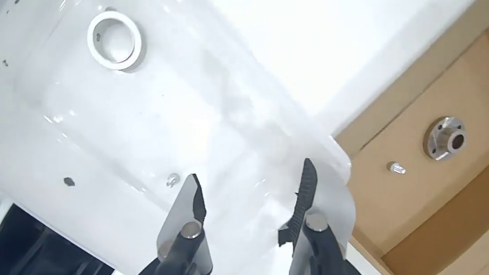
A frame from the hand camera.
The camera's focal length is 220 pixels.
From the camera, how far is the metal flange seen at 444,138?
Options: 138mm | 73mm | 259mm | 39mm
259mm
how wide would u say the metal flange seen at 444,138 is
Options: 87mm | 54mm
54mm
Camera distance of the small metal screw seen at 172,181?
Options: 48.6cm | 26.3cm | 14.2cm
26.3cm
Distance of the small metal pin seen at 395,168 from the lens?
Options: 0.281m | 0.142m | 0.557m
0.281m
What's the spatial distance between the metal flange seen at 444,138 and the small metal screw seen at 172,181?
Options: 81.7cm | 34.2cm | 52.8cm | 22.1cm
34.2cm
